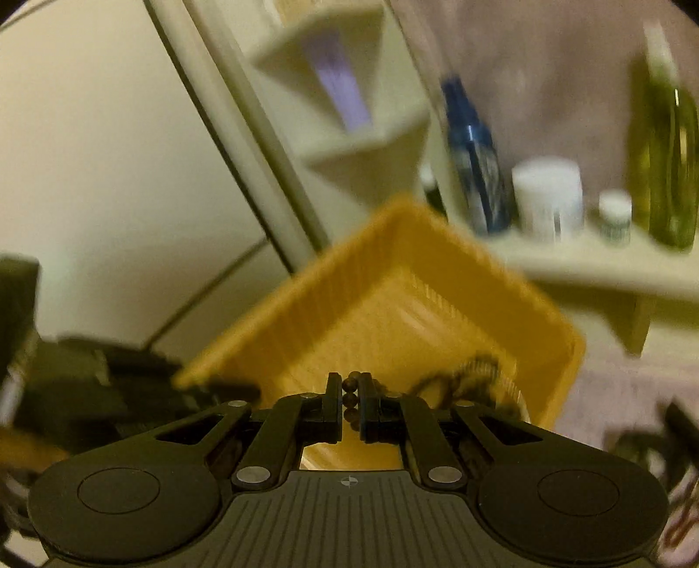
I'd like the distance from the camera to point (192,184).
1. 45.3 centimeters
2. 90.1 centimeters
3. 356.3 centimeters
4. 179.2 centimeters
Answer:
1. 45.3 centimeters
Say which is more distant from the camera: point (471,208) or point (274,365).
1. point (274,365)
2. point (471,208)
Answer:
2. point (471,208)
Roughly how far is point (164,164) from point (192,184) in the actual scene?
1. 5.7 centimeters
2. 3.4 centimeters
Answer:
1. 5.7 centimeters
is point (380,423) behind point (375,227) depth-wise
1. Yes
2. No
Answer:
2. No
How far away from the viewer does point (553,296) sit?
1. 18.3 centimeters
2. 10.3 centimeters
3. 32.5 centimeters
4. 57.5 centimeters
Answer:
3. 32.5 centimeters
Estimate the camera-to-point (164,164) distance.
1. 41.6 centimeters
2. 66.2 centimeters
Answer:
1. 41.6 centimeters
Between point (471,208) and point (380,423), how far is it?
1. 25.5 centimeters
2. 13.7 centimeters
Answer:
1. 25.5 centimeters
